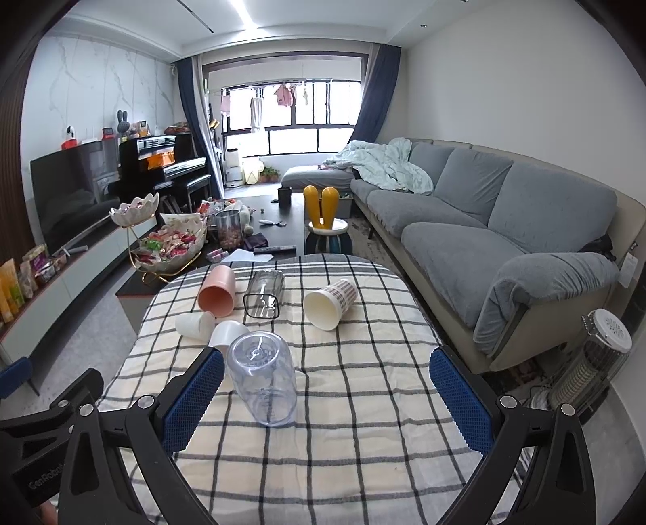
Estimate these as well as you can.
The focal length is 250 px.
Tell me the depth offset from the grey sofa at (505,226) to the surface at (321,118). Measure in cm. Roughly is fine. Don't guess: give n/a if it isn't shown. 287
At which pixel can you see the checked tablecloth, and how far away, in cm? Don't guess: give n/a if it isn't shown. (355,404), 30 cm
